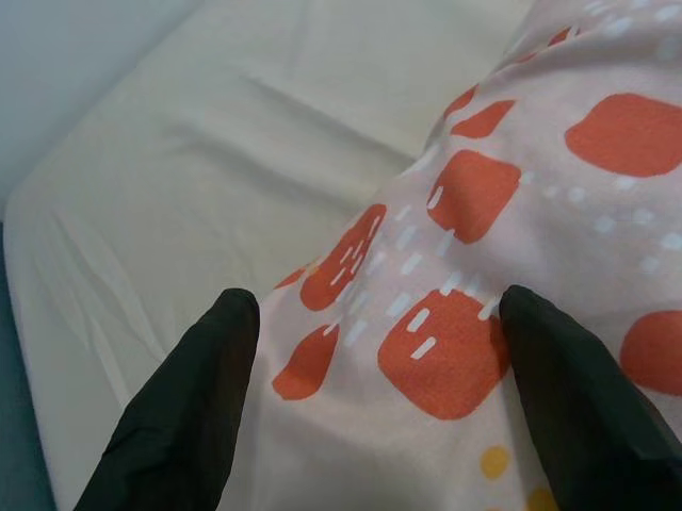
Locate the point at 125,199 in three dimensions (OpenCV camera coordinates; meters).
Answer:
(-0.272, -0.068, 0.535)

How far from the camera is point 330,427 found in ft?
0.349

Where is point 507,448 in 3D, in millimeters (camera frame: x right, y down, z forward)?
(34, 40, 90)

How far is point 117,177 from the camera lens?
560 millimetres

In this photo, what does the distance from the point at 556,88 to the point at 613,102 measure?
0.069 ft

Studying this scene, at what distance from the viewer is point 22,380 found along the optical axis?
1.447 ft

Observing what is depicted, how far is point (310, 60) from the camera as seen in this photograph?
471mm

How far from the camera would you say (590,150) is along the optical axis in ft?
0.369

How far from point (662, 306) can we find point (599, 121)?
0.056 meters

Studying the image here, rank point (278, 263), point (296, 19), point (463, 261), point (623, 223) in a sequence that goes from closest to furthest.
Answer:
point (623, 223)
point (463, 261)
point (278, 263)
point (296, 19)

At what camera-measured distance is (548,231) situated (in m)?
0.107

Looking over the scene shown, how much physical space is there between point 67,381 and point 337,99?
0.403 meters

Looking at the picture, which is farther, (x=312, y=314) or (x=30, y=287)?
(x=30, y=287)

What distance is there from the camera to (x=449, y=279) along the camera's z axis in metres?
0.119

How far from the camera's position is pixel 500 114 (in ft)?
0.477

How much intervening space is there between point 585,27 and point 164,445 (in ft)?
0.551

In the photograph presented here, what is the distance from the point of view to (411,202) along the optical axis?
14.9 cm

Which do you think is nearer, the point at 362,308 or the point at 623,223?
the point at 623,223

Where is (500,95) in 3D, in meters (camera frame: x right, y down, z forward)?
(0.055, -0.057, 0.155)

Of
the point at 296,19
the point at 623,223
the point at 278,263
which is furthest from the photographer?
the point at 296,19

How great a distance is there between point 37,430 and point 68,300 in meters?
0.152

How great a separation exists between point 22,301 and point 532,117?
60.3cm
